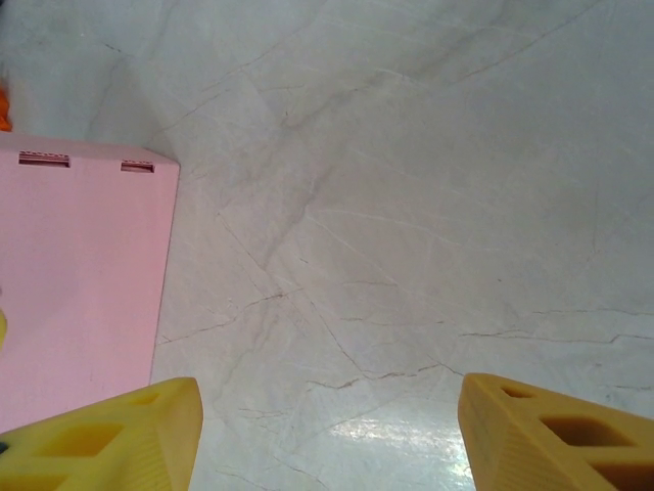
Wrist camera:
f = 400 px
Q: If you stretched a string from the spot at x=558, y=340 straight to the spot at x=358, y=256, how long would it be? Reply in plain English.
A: The spot at x=558, y=340 and the spot at x=358, y=256 are 8.2 cm apart.
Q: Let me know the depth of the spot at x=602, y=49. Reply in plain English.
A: Along the camera's viewing axis, the spot at x=602, y=49 is 12.7 cm out.
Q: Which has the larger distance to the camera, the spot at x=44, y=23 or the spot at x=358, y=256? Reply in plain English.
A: Of the spot at x=44, y=23 and the spot at x=358, y=256, the more distant from the viewpoint is the spot at x=44, y=23.
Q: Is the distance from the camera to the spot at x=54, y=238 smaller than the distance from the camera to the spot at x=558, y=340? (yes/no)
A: No
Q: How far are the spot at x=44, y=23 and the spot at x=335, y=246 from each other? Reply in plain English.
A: The spot at x=335, y=246 lies at a distance from the spot at x=44, y=23 of about 29.3 cm.
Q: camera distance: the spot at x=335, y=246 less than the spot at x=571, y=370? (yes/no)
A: No
